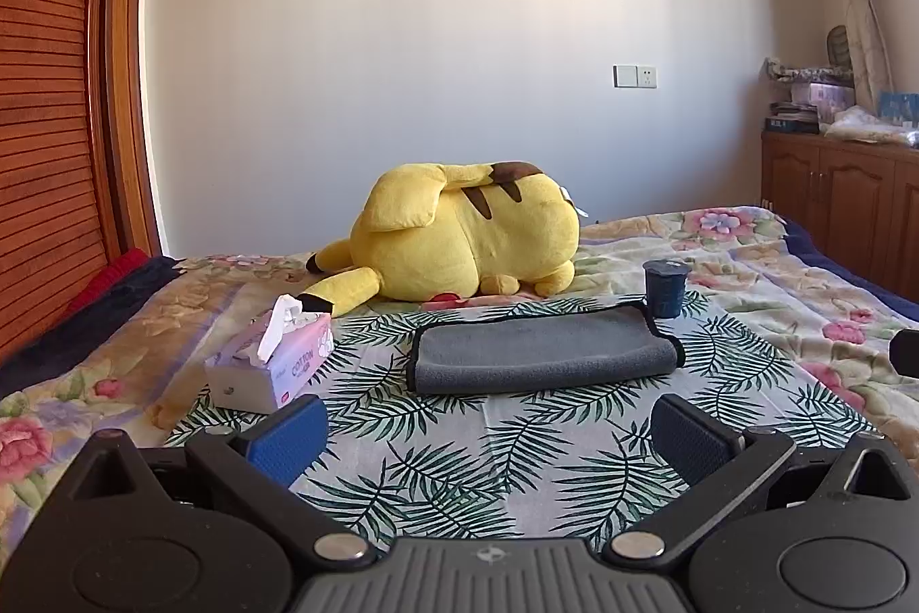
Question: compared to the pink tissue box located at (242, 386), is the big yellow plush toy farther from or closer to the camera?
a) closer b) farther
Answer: b

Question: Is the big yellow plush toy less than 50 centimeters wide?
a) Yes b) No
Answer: a

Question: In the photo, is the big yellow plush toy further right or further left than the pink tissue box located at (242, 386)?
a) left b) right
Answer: b

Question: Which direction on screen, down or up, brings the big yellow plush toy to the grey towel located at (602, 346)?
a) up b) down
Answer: b

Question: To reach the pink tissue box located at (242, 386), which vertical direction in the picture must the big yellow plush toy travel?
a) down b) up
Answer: a

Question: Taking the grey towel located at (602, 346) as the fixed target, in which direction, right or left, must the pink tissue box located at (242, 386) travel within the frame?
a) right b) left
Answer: a

